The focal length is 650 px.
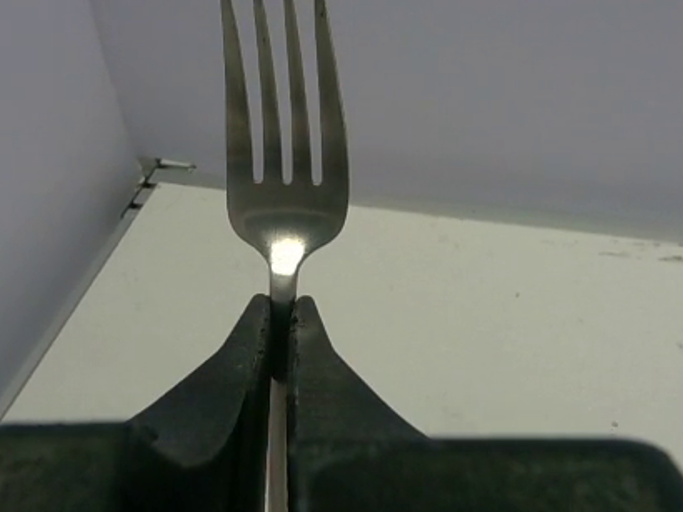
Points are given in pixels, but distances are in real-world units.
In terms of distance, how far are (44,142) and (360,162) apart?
253 millimetres

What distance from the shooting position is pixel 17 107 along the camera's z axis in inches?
17.54

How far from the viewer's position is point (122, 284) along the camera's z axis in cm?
48.3

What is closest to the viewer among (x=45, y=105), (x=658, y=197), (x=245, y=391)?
(x=245, y=391)

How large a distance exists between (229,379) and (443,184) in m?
0.468

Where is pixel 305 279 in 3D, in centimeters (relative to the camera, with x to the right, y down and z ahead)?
(-2.7, 1.7, 47.8)

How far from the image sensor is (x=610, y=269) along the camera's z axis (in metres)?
0.475

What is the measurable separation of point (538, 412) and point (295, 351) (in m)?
0.318

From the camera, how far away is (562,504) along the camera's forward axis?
33mm

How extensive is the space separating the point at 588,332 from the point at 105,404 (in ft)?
1.040

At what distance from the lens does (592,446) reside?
3.5cm

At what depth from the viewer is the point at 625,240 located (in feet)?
1.621

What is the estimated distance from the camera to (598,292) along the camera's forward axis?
18.07 inches

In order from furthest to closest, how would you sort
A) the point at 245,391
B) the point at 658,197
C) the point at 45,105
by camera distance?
the point at 658,197
the point at 45,105
the point at 245,391

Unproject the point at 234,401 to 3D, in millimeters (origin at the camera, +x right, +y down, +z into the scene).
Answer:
(-15, 20, 90)

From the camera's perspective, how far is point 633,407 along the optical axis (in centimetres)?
39.3

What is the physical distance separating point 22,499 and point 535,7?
0.462m

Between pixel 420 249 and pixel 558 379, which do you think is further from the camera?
pixel 420 249

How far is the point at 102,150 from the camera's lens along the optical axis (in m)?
0.556

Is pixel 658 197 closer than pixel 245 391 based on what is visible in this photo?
No

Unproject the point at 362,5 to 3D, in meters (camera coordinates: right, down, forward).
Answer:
(0.015, -0.178, 0.459)

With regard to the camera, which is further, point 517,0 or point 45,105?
point 45,105

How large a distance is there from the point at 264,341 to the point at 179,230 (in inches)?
16.67
